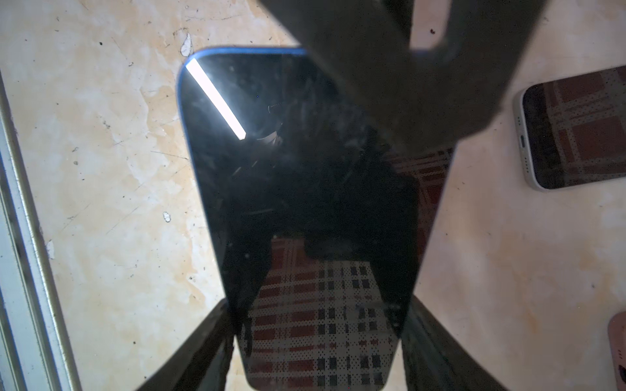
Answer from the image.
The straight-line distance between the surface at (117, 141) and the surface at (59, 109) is 5.5 cm.
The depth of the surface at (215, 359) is 7.3 cm.
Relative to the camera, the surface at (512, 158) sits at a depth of 15.9 cm.
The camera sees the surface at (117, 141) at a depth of 17.4 cm.
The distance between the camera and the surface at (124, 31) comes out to 17.3 cm.
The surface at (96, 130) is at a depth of 17.5 cm.
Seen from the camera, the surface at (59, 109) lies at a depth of 17.6 cm.
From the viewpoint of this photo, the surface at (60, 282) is 17.8 cm away.
